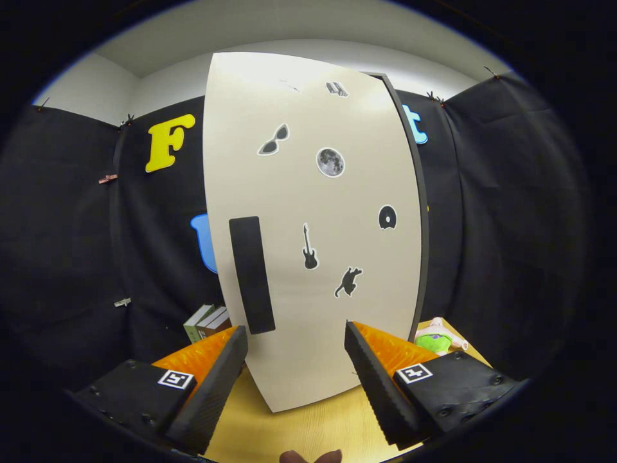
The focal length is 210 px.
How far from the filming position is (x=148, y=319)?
0.643m

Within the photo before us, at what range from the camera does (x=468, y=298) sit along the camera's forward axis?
2.612 feet

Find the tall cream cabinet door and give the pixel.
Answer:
(320, 256)

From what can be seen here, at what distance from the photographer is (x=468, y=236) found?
826 millimetres

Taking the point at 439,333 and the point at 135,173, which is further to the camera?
the point at 135,173

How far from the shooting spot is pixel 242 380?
452 millimetres

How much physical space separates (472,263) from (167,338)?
4.909 ft

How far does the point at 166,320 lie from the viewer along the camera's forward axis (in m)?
0.685

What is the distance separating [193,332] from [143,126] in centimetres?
107.6

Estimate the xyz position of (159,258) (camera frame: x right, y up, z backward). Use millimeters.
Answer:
(-592, -117, -681)

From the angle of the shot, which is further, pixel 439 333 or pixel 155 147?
pixel 155 147

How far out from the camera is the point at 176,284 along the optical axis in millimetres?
699

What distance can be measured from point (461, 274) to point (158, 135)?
1655mm

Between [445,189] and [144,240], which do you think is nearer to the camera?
[144,240]

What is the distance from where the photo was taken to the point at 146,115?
66.4 centimetres

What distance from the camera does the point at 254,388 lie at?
423mm

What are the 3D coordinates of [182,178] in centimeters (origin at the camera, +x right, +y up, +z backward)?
(-49.9, 25.1, -71.2)

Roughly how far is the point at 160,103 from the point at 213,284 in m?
1.090

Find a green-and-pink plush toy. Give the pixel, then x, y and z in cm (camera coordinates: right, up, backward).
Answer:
(434, 337), at (40.6, -37.2, -49.1)
